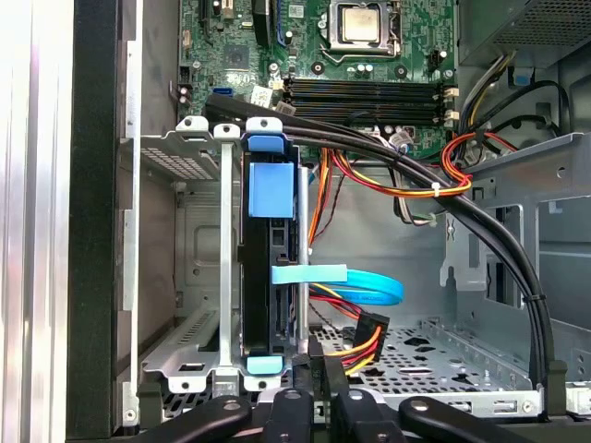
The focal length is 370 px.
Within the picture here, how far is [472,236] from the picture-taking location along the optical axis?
0.28 metres

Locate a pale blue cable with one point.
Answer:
(342, 281)

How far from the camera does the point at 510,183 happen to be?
0.831ft

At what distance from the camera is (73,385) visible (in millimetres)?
150

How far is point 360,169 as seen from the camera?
0.33 metres

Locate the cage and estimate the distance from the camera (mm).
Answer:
[199, 157], 222 mm

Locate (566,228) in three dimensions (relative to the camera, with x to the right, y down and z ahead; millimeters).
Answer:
(193, 2, 258)

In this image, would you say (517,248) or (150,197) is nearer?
(517,248)

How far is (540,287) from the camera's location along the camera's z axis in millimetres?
204

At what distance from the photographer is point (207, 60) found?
0.31 metres

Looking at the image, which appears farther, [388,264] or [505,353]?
[388,264]

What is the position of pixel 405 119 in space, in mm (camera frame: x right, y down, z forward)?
(96, -93, 318)

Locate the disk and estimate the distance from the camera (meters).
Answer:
(270, 278), 0.178 meters

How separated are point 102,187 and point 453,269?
246 millimetres

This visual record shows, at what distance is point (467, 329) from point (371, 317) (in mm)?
166

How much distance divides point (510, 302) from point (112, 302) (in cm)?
31.7

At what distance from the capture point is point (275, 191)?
6.87 inches

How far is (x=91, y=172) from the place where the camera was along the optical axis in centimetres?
15.3

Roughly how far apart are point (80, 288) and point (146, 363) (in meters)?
0.05

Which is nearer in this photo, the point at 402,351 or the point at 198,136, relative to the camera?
the point at 198,136
